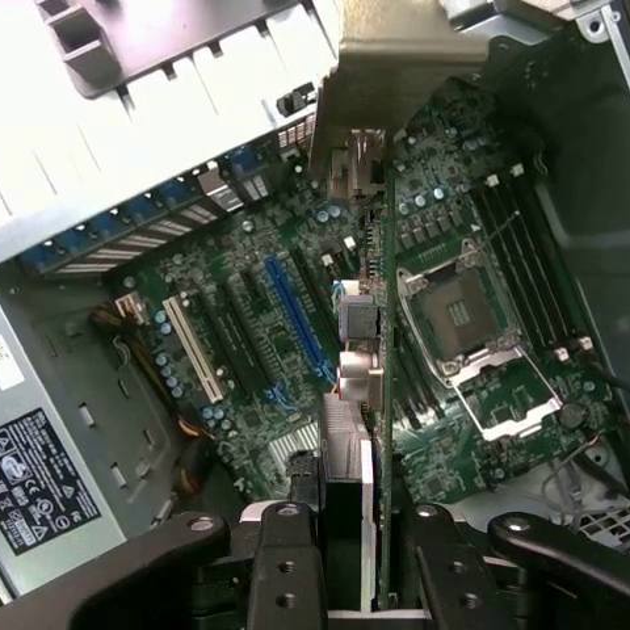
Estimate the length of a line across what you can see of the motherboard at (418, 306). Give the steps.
Real span ≈ 31.6 cm
Endpoints: (180, 403), (554, 251)
Span in pixels = √((554 - 180)² + (403 - 251)²) = 404 px
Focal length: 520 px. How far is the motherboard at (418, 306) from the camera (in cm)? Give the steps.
Distance = focal length · real span / span in pixels = 520 · 31.6 / 404 = 40.7 cm
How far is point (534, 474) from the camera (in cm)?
42.5
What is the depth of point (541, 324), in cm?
40.7
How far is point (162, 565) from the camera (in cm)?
9.2
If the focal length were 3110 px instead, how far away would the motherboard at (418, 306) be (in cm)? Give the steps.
Distance = focal length · real span / span in pixels = 3110 · 31.6 / 404 = 243.3 cm
